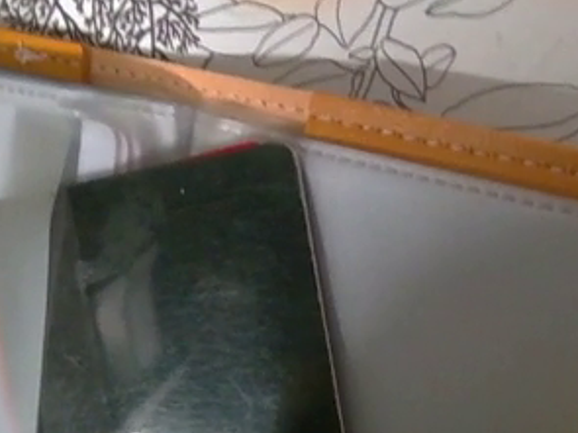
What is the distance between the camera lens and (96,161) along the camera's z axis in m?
0.112

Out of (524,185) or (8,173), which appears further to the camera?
(8,173)

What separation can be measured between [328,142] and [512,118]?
2.4 cm

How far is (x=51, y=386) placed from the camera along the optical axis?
4.63 inches

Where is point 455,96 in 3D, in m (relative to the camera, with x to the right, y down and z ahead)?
(0.022, -0.016, 0.099)

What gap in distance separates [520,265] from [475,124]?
0.069ft

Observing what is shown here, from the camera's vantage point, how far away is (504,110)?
0.317 feet

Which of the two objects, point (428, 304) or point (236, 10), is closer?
point (428, 304)

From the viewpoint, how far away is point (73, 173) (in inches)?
4.46

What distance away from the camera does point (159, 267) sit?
0.351 ft

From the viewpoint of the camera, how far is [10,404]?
0.122 meters

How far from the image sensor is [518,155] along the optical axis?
0.289 ft

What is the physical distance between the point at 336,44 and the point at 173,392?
0.176 ft

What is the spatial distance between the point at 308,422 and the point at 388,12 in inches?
2.17

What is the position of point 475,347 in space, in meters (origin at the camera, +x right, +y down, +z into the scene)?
(0.022, 0.016, 0.091)

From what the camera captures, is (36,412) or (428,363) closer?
(428,363)

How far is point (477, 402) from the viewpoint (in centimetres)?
9.1

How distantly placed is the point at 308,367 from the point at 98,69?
59 mm

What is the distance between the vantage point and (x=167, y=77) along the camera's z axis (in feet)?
0.383

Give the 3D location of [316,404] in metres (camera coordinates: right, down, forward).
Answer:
(0.004, 0.024, 0.099)
